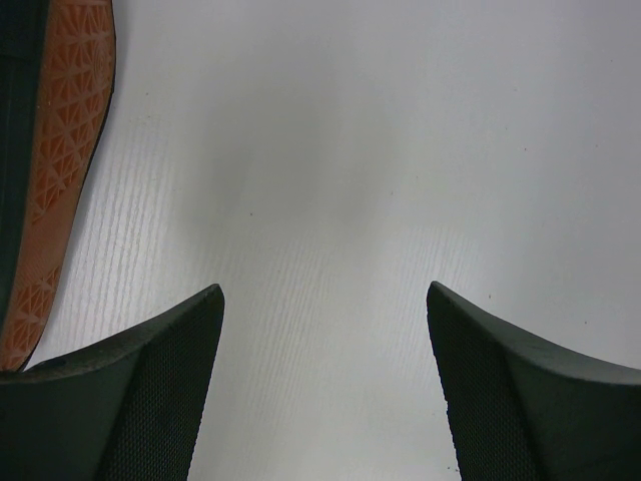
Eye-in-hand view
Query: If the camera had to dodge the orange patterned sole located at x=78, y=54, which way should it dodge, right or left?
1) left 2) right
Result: 2
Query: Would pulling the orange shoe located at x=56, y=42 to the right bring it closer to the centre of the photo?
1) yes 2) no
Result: 1
